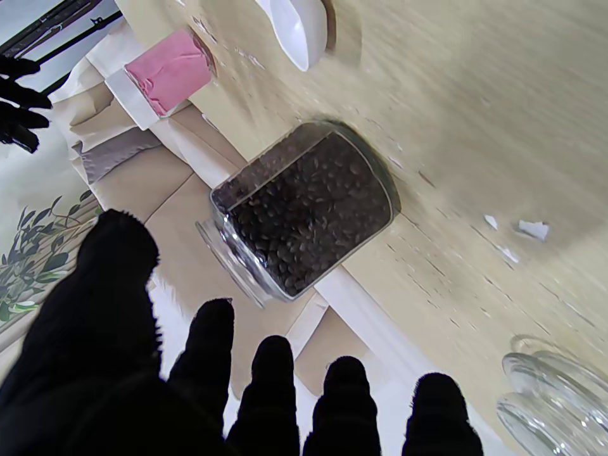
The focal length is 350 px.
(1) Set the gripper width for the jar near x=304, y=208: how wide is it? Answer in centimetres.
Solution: 14.5 centimetres
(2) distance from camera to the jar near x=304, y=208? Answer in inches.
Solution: 10.0 inches
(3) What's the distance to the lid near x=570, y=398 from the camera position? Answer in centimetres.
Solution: 20.1 centimetres
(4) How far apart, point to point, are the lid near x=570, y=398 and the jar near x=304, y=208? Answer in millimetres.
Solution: 198 millimetres
